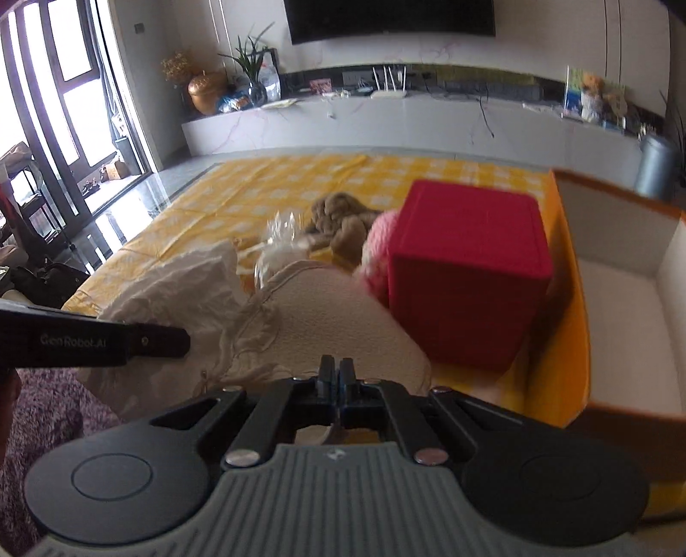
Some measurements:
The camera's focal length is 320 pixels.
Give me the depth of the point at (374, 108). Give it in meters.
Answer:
About 1.59 meters.
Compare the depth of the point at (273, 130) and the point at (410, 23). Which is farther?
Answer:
The point at (273, 130).
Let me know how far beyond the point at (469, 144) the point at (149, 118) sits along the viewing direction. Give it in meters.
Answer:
About 0.47 meters.
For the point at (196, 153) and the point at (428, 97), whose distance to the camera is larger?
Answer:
The point at (196, 153).
